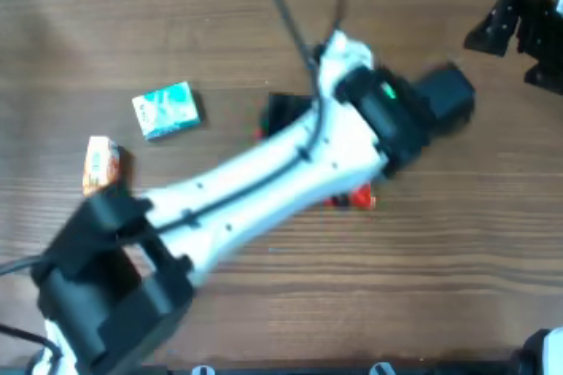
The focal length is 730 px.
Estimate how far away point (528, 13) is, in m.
0.74
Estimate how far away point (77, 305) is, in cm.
47.3
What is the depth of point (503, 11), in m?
0.74
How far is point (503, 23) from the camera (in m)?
0.74
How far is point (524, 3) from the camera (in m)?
0.75
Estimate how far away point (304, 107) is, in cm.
70.1
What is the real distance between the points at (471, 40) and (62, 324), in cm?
53.3
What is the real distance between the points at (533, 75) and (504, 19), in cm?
13.5
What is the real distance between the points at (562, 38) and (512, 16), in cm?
5.4
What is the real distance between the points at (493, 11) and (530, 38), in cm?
6.1
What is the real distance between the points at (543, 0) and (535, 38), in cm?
4.3
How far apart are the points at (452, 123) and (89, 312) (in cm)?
34.3
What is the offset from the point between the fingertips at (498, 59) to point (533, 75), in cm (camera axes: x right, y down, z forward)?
4.4, 1.8, 0.9
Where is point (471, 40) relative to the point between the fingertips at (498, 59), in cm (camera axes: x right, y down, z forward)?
-4.1, -1.8, -3.4
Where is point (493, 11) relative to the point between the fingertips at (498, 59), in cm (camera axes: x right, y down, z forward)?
-2.6, -4.4, -6.6
